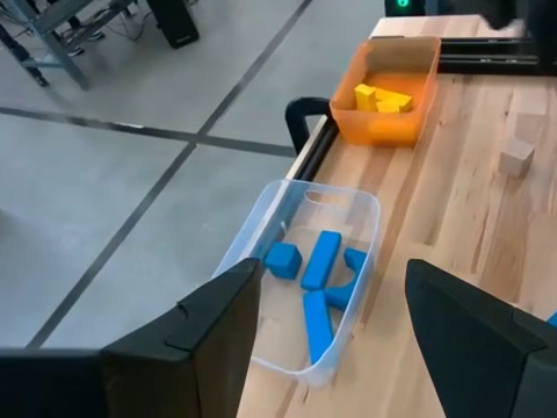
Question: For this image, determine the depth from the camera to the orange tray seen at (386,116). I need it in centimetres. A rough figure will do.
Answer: 50 centimetres from the camera.

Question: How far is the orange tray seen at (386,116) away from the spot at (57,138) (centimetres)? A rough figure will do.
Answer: The distance is about 304 centimetres.

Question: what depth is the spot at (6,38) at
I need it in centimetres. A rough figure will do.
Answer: Approximately 336 centimetres.

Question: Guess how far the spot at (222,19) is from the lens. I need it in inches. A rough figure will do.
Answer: Close to 138 inches.

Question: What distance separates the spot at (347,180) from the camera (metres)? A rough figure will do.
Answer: It's 0.52 metres away.

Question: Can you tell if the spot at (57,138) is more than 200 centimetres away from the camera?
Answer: Yes

